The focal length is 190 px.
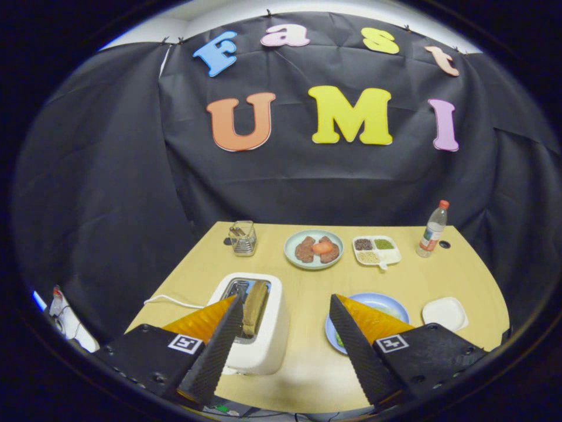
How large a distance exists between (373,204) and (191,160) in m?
0.888

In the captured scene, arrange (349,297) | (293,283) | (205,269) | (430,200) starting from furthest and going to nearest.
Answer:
(430,200), (205,269), (293,283), (349,297)

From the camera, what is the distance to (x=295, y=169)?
0.806 m

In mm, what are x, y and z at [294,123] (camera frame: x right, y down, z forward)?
(53, -423, 720)

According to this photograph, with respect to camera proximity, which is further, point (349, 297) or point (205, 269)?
point (205, 269)

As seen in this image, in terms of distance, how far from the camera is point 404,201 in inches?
30.68

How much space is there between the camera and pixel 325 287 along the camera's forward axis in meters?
0.470

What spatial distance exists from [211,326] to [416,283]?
1.889 ft

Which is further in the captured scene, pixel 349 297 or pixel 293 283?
pixel 293 283

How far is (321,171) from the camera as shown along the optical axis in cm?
79.7

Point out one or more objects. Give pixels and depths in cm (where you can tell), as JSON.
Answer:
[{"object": "bottle", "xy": [432, 230], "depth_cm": 45.7}, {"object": "blue plate", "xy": [390, 305], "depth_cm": 35.1}, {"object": "small white dish", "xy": [444, 314]}, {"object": "wooden table", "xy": [317, 357]}, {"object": "white toaster", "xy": [258, 346], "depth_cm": 18.7}, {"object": "white divided tray", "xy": [390, 256], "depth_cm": 53.5}]

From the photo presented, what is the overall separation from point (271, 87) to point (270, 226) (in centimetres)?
70.8

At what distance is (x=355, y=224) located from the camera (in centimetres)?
87.6

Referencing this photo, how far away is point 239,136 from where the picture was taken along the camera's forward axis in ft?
2.490

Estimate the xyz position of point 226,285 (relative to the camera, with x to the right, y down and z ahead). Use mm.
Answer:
(-100, 153, 305)

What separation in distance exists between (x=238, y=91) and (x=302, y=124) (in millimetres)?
351

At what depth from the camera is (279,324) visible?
0.255m

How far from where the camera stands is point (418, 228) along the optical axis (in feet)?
2.220
